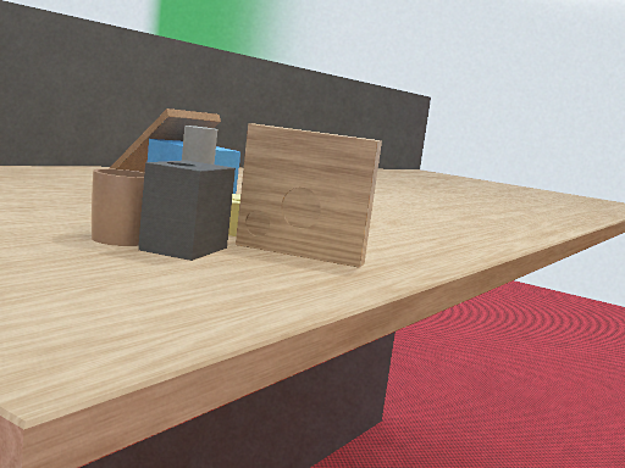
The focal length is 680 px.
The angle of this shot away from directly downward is 80 degrees.
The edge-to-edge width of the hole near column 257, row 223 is 0.025 m.
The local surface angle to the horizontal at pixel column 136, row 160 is 33 degrees.
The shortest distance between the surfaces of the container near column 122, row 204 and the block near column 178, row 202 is 0.006 m.
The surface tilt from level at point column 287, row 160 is 90 degrees.
